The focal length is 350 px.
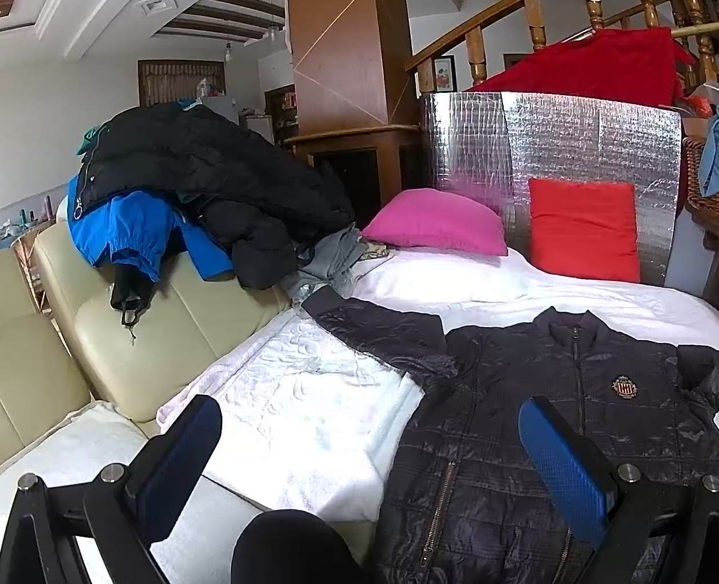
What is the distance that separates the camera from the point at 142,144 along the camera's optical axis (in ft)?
1.950

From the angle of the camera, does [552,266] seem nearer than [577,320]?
No

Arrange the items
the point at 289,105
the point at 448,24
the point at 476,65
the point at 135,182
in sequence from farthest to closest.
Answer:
the point at 289,105, the point at 448,24, the point at 476,65, the point at 135,182

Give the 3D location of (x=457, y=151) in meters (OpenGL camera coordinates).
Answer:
(0.357, 0.520, -1.183)

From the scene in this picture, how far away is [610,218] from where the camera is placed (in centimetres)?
91.3

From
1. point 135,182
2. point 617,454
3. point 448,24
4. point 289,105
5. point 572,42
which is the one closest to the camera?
point 617,454

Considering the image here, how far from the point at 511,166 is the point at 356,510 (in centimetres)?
117.9

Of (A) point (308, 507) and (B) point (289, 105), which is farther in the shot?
(B) point (289, 105)

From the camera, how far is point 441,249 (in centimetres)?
93.1

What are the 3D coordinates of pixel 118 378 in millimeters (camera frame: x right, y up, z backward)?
(-470, -165, -548)

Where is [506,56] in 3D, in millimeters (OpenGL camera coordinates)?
(1756, 2869, -3257)

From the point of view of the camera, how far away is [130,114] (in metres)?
0.632

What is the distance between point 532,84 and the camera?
0.954m

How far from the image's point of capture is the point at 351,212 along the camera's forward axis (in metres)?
1.025

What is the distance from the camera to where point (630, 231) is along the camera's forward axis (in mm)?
885

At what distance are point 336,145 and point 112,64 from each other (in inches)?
138.91

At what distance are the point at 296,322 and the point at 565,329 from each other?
0.599 m

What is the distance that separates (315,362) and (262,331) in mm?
196

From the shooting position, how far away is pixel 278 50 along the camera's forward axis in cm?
407.4

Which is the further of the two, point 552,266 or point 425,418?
point 552,266

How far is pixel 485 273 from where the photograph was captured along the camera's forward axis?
0.855m

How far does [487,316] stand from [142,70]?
439.8 cm

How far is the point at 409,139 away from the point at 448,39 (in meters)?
0.456
